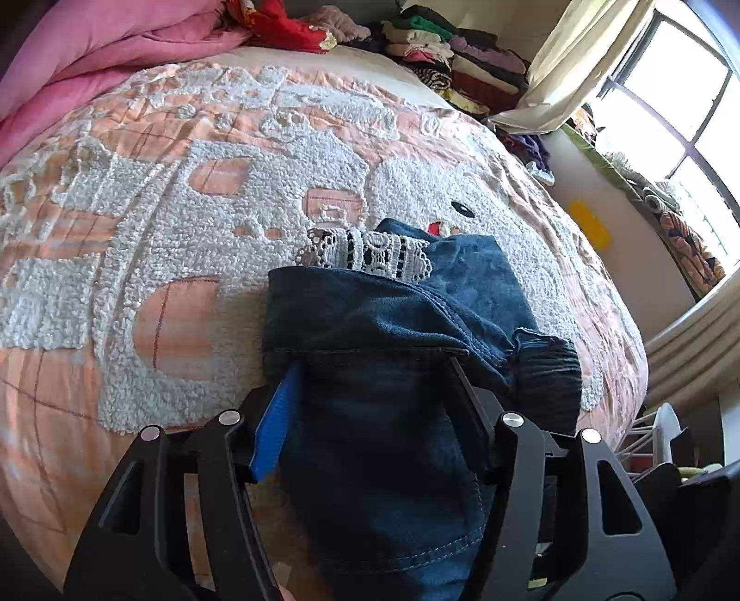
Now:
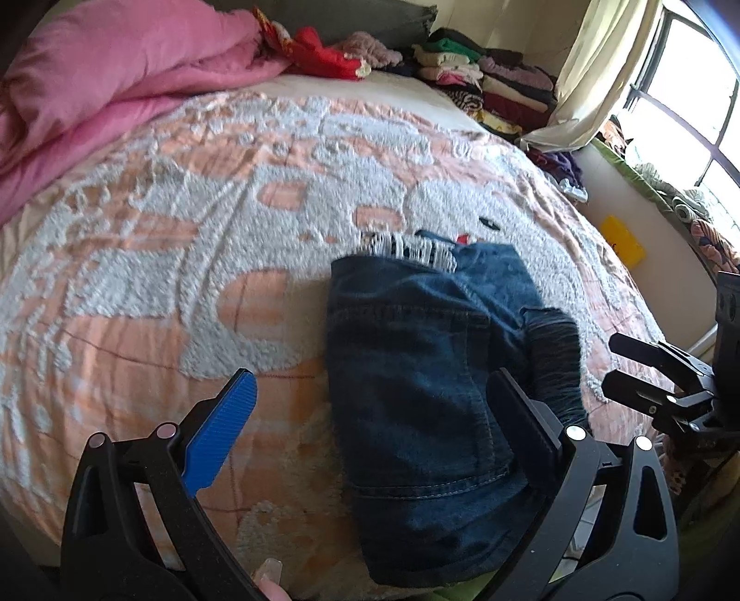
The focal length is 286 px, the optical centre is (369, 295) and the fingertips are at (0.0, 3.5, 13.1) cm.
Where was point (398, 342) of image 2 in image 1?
[355, 393]
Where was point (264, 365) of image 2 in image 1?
[193, 414]
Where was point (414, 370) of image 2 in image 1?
[378, 424]
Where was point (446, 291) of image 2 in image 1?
[414, 323]
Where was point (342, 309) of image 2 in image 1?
[282, 348]
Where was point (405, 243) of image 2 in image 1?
[366, 243]
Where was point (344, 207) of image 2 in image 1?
[293, 190]
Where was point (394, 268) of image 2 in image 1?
[348, 289]
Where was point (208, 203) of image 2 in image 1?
[132, 192]
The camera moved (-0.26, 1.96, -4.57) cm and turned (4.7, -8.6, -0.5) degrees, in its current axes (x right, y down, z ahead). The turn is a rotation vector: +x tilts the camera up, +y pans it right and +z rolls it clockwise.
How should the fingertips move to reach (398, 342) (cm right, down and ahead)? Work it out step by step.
Same point in image 1: (355, 393)
Lens distortion: small
With the camera's turn undone = (355, 393) rotated by (-4.7, 8.6, 0.5) degrees = (397, 421)
Disparity in y = 421 - 342 = 79 px
Pixels from centre = 421 - 295 = 126 px
Depth = (focal length * move down - pixels from centre * move ahead) / disparity = (286 * 1.96 - 126 * (-4.57)) / 79 = (560.56 - (-575.82)) / 79 = 1136.38 / 79 = 14.4 cm
Right of the camera = (x - centre x) * depth / focal length = (398 - 369) * 14.4 / 286 = 1.5 cm
Down from the camera = (y - centre y) * depth / focal length = (342 - 295) * 14.4 / 286 = 2.4 cm
Offset = (right, down, depth) - fingertips = (1.5, 2.4, 14.4) - (0.0, 3.5, 13.1) = (1.5, -1.1, 1.3) cm
Between the fingers? no
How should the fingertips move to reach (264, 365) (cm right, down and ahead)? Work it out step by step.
Same point in image 1: (193, 414)
Lens distortion: too large to triangulate
Depth by eye ~ 15.0 cm
Right of the camera ~ -5.9 cm
Down from the camera ~ 4.0 cm
Offset = (right, down, depth) - fingertips = (-5.9, 4.0, 15.0) - (0.0, 3.5, 13.1) = (-5.9, 0.5, 1.9) cm
Between the fingers? no
